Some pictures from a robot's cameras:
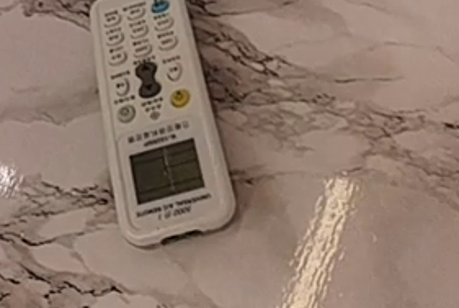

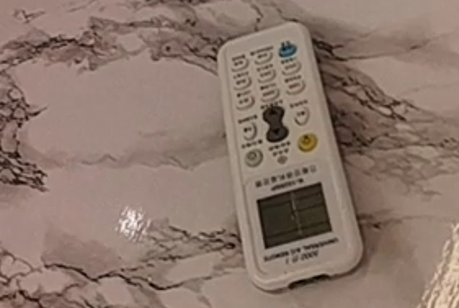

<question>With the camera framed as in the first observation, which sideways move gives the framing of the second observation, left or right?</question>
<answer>left</answer>
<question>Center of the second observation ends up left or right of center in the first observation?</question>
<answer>left</answer>
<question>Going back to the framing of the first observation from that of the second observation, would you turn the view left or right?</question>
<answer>right</answer>
